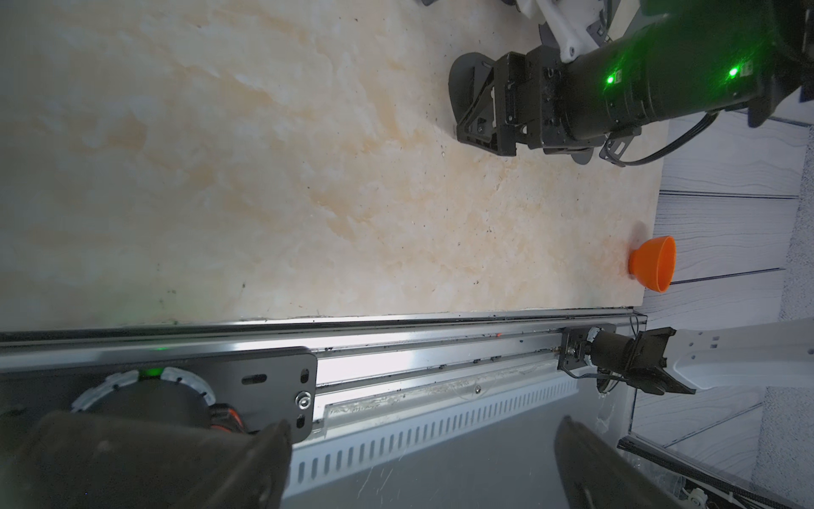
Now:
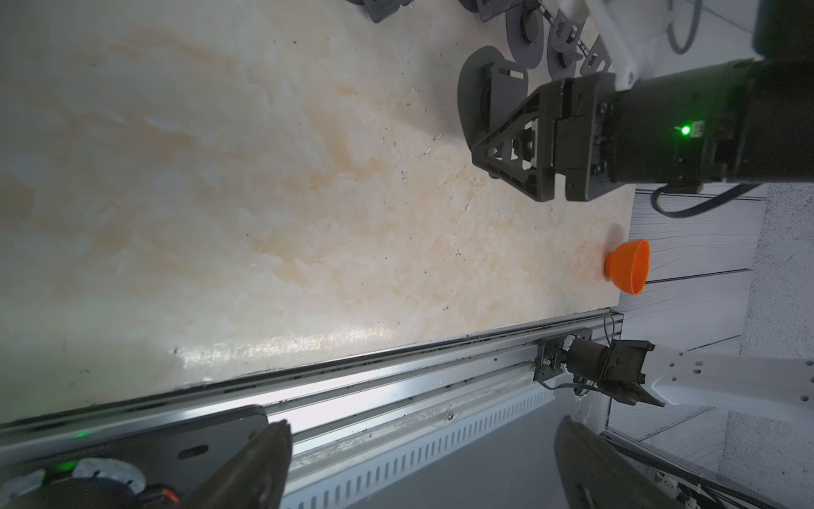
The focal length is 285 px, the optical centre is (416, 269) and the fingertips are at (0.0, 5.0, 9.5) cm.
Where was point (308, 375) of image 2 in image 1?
[350, 330]
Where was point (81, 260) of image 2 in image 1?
[177, 192]
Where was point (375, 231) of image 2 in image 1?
[416, 199]
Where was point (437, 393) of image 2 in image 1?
[466, 366]
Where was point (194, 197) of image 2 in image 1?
[268, 148]
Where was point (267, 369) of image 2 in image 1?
[317, 316]
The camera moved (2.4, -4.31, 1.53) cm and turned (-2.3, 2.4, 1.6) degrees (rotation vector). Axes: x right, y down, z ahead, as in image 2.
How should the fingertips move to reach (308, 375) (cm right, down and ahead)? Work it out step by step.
Same point in image 1: (350, 330)
Lens distortion: small
Without the rotation = (350, 330) rotated by (2.3, -2.4, -1.6) degrees = (339, 321)
Disparity in y = 321 − 375 = -54 px
Pixels from centre = 321 − 269 = 52 px
Depth = (focal length × move down − pixels from centre × move ahead) / disparity = (285 × (-4.31) − 52 × 1.53) / (-54) = (-1228.35 − 79.56) / (-54) = -1307.91 / (-54) = 24.2 cm
Right of the camera ≈ -9.2 cm
Down from the camera ≈ 8.4 cm
From the fingertips = (right, down, depth) − fingertips = (-9.2, 8.4, 24.2) − (0.0, 5.0, 9.5) = (-9.2, 3.4, 14.7) cm
If I closed now, would that point be between the fingertips? no
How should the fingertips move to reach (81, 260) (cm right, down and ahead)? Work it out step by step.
Same point in image 1: (177, 192)
Lens distortion: small
Without the rotation = (177, 192) rotated by (2.3, -2.4, -1.6) degrees = (151, 184)
Disparity in y = 184 − 260 = -76 px
Pixels from centre = 184 − 269 = -85 px
Depth = (focal length × move down − pixels from centre × move ahead) / disparity = (285 × (-4.31) − (-85) × 1.53) / (-76) = (-1228.35 − (-130.05)) / (-76) = -1098.3 / (-76) = 14.5 cm
Right of the camera = (x − centre x) × depth / focal length = (81 − 416) × 14.5 / 285 = -17.0 cm
Down from the camera = (y − centre y) × depth / focal length = (260 − 269) × 14.5 / 285 = -0.5 cm
From the fingertips = (right, down, depth) − fingertips = (-17.0, -0.5, 14.5) − (0.0, 5.0, 9.5) = (-17.0, -5.5, 5.0) cm
If I closed now, would that point be between the fingertips? no
